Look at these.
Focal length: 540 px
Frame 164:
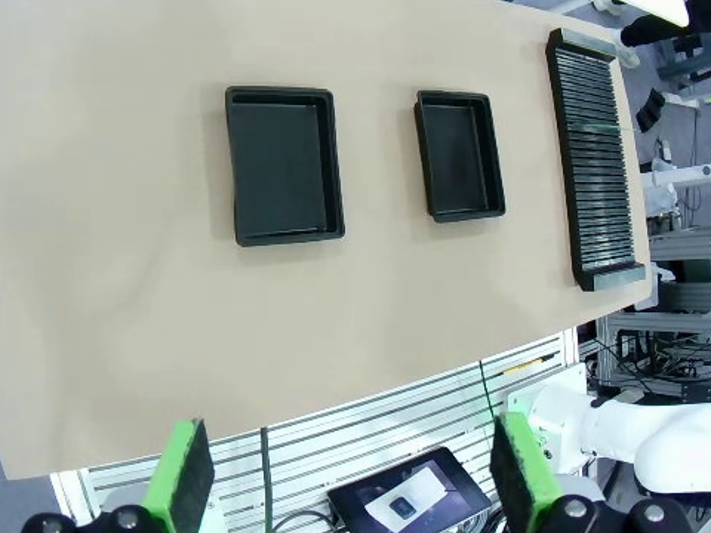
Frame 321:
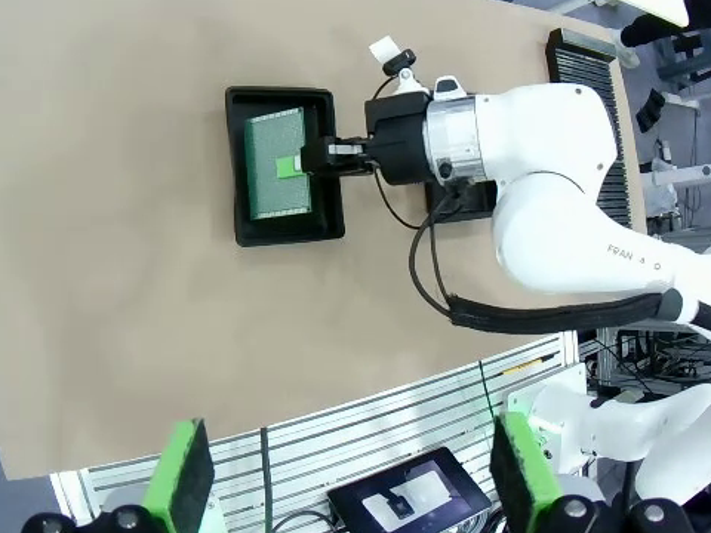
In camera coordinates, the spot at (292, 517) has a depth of 31.4 in.
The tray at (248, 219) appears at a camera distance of 24.8 in.
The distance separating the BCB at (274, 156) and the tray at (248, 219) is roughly 3.3 in.
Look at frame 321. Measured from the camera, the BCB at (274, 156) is 23.6 in away.
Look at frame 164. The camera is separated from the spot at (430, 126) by 30.0 in.
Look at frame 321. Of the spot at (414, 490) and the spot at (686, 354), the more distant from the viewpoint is the spot at (686, 354).
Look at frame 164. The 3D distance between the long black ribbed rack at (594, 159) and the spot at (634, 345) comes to 63.5 in.
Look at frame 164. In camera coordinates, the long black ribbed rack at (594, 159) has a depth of 36.1 in.
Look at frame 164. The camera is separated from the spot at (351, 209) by 27.5 in.
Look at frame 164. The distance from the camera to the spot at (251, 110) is 24.8 in.
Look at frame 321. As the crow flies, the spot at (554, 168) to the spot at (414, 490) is 24.1 in.
